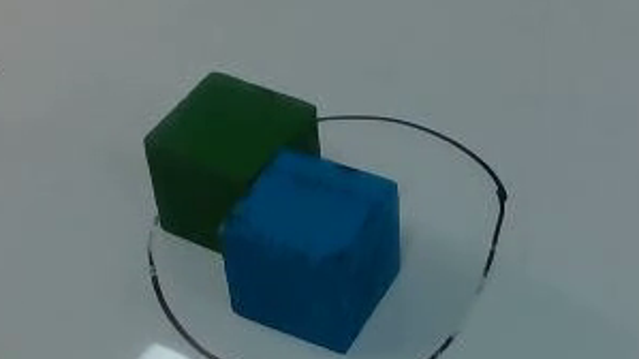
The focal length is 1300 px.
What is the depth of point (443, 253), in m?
0.530
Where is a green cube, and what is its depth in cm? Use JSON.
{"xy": [208, 150], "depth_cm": 49.9}
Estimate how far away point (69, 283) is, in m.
0.531
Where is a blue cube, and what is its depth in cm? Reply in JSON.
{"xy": [313, 236], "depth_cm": 46.3}
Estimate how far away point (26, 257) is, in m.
0.541
